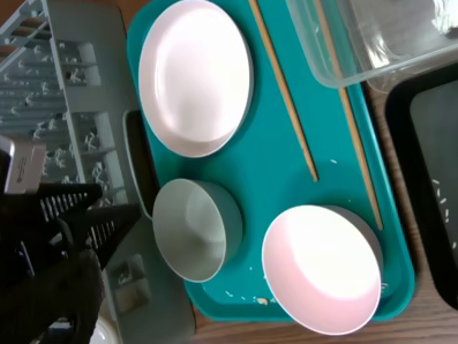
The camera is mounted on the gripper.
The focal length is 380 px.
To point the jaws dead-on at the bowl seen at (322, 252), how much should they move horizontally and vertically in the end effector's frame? right: 4 cm, then down: 19 cm
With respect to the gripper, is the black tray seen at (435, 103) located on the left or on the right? right
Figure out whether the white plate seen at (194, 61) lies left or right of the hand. left
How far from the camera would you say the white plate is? about 46 cm
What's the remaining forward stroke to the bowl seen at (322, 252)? about 22 cm
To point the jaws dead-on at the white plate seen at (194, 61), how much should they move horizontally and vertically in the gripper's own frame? left: 11 cm, then down: 4 cm
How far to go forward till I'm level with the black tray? about 23 cm
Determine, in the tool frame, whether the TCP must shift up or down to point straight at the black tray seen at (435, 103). down
